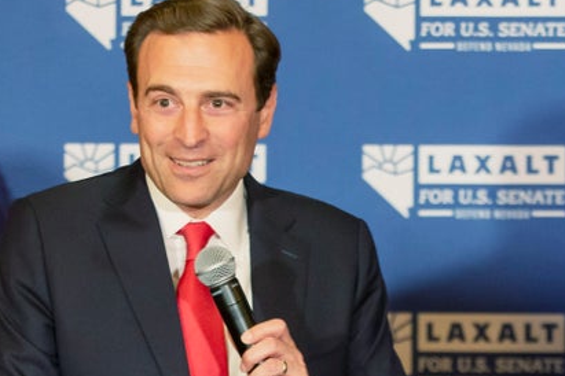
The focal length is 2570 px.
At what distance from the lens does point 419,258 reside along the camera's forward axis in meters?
6.25

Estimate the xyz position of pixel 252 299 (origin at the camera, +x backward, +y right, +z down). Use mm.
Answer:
(-4071, -48, 177)

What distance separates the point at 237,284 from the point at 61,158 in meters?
3.36

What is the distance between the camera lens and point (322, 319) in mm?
4151

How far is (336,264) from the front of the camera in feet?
14.0

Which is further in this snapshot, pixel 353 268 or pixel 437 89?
pixel 437 89

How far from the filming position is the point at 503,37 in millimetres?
6254

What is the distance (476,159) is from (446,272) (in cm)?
28

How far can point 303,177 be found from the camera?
247 inches

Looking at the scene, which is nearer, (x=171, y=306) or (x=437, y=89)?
(x=171, y=306)

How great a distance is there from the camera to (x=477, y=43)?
20.6 feet

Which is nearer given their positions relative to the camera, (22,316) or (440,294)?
(22,316)

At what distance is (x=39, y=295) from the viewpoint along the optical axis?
12.9 feet

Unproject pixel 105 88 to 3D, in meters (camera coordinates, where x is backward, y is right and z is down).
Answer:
(-6.34, -0.44, -0.25)

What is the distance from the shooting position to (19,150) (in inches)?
249

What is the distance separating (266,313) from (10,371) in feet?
1.59

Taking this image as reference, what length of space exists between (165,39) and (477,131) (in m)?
2.36

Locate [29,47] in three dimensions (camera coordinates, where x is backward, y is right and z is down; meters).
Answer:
(-6.36, -0.63, -0.35)

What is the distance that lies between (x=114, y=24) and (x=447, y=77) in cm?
83

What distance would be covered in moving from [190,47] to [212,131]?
0.45 ft

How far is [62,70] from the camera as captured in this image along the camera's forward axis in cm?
634

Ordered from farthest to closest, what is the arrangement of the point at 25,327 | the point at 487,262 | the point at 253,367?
the point at 487,262 > the point at 25,327 > the point at 253,367

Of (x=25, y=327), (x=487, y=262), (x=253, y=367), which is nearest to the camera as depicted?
(x=253, y=367)
